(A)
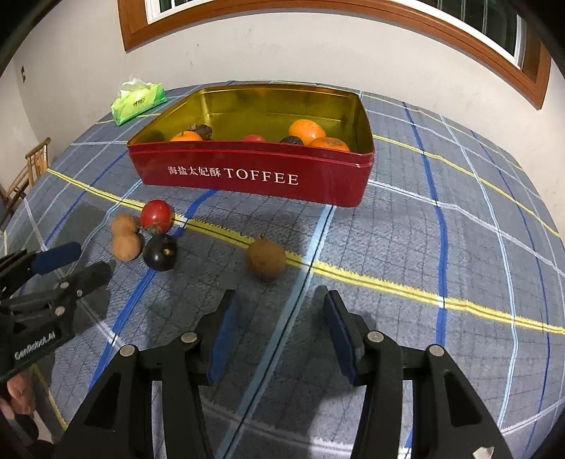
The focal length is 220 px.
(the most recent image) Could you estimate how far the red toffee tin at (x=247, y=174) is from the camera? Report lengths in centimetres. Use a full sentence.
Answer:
The z-distance from the camera to the red toffee tin at (x=247, y=174) is 16.7 cm.
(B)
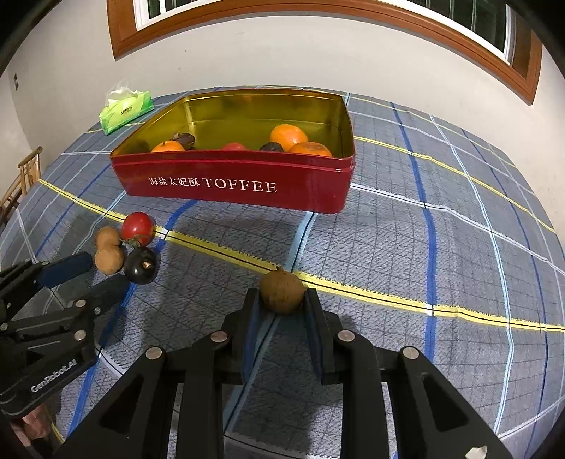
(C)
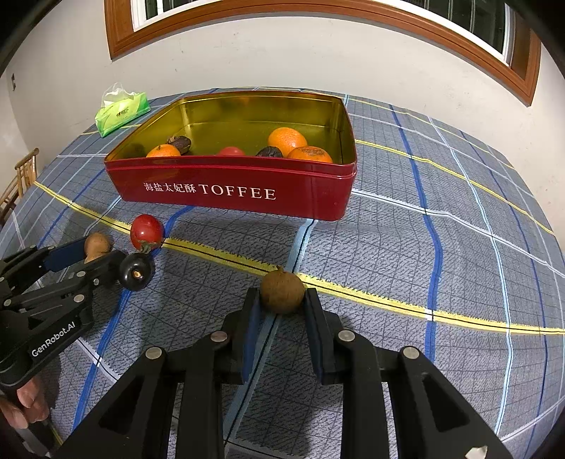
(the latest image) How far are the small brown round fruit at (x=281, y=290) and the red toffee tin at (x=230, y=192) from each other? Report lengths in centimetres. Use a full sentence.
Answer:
As the crow flies, the small brown round fruit at (x=281, y=290) to the red toffee tin at (x=230, y=192) is 8.7 cm.
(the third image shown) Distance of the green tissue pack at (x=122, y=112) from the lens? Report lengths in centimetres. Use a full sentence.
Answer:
From the lens, the green tissue pack at (x=122, y=112) is about 32.3 cm away.
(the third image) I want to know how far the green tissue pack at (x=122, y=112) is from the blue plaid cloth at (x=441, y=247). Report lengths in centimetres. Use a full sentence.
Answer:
The 3D distance between the green tissue pack at (x=122, y=112) and the blue plaid cloth at (x=441, y=247) comes to 59.7 cm.
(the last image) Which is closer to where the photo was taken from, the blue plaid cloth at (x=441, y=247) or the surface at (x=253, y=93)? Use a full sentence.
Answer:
Measured from the camera, the closer of the blue plaid cloth at (x=441, y=247) and the surface at (x=253, y=93) is the blue plaid cloth at (x=441, y=247).
